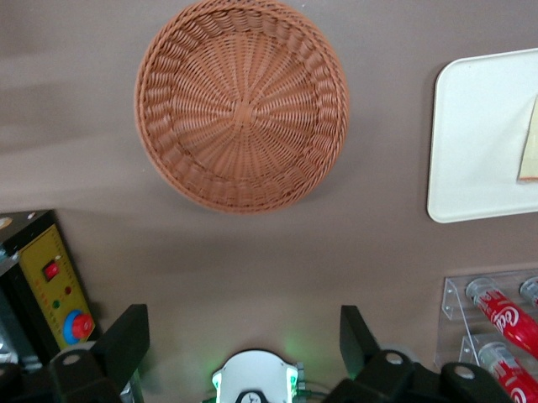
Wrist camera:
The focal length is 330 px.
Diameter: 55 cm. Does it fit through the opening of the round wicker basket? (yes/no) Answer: No
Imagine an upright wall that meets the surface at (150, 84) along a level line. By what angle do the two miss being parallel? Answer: 31 degrees
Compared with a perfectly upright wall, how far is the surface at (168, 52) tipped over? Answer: 32 degrees
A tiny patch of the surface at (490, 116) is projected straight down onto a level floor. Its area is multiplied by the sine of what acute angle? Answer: 90 degrees
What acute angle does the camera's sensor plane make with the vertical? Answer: 67 degrees
